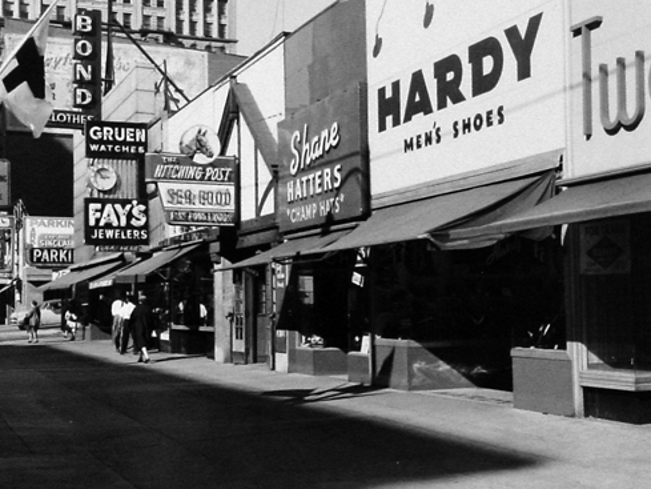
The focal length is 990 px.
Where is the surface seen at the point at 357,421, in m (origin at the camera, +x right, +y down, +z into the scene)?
(0.40, 2.23, 12.49)

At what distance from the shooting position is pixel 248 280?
23.8 m

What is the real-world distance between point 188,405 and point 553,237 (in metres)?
5.94

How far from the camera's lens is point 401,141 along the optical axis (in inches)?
648

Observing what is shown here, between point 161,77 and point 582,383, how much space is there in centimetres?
2553

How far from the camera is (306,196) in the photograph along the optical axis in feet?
65.1

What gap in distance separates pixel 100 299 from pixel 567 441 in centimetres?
3225

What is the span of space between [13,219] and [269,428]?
214ft

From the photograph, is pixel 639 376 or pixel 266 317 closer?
pixel 639 376

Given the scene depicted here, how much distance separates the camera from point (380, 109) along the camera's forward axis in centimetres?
1729

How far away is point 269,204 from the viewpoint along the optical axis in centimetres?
2236

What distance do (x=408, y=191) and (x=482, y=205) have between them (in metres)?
3.53

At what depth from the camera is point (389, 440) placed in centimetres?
1093

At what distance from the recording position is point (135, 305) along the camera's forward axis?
26.7 meters

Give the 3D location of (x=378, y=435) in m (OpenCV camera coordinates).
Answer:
(0.61, 2.18, 11.33)

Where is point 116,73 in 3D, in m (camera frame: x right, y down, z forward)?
(-11.25, -9.17, 53.38)

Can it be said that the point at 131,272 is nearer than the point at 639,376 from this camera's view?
No

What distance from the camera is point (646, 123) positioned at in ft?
36.1

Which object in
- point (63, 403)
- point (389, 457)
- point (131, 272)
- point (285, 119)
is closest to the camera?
point (389, 457)

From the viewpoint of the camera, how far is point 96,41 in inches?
1281

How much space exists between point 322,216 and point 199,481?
10431 millimetres

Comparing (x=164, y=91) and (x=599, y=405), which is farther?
(x=164, y=91)

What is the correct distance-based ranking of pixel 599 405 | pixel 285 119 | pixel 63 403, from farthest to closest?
pixel 285 119 → pixel 63 403 → pixel 599 405
